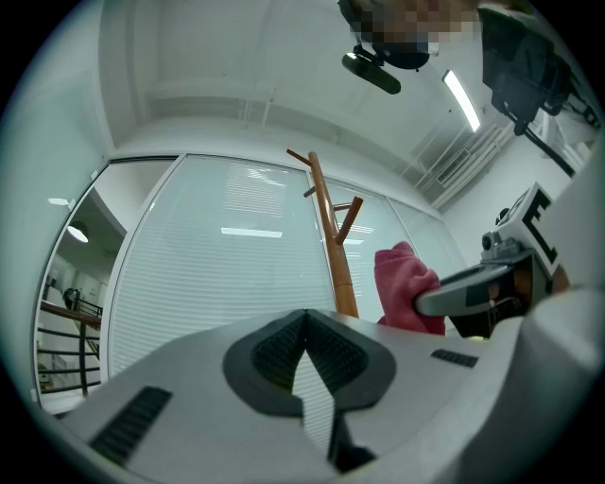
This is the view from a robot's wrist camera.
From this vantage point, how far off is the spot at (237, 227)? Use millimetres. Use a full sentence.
The range from the camera to the spot at (237, 227) is 679 mm.
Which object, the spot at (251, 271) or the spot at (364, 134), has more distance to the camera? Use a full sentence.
When the spot at (251, 271) and the spot at (364, 134) are compared by camera distance, the farther is the spot at (364, 134).
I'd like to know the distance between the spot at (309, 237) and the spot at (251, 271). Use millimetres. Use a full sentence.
The straight-line distance between the spot at (309, 237) and the spot at (251, 271) is 363 mm.
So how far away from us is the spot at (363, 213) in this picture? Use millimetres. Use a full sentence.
The camera sees the spot at (363, 213) at a depth of 1050 mm.
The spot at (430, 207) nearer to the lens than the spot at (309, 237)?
No.
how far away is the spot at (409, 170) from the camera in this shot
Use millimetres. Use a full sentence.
The camera sees the spot at (409, 170) at a depth of 1912 mm.
